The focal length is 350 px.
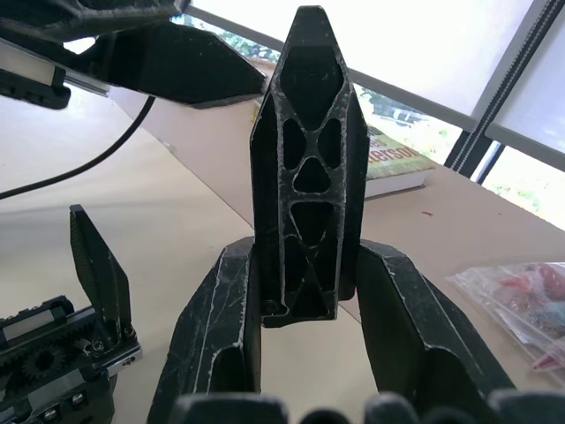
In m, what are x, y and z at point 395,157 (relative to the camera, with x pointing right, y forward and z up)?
(0.173, 0.520, 0.076)

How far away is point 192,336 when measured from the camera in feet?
0.197

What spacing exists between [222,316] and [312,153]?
39 mm

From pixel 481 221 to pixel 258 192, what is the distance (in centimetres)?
47.4

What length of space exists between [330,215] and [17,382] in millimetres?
145

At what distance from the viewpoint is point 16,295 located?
0.220 m

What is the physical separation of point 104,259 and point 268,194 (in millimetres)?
90

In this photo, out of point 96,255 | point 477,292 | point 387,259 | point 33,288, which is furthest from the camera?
point 477,292

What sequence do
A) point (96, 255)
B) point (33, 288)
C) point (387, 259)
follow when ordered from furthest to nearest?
point (33, 288) → point (96, 255) → point (387, 259)

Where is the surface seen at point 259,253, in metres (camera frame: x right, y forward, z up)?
(-0.005, 0.083, -0.011)

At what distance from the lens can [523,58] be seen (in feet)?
2.340

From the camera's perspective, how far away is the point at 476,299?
11.99 inches

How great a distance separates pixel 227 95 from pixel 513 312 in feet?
0.976

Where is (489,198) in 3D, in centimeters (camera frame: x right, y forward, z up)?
(32.5, 52.8, 1.4)

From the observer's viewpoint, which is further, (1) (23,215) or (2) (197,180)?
(2) (197,180)

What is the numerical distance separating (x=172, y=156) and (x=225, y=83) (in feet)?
1.032

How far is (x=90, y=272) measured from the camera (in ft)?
0.440

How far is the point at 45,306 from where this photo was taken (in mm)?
155

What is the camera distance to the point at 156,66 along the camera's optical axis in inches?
4.99

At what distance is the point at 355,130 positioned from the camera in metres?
0.076

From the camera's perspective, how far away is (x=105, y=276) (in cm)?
13.7

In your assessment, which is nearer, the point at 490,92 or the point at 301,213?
the point at 301,213

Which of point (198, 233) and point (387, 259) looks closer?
point (387, 259)
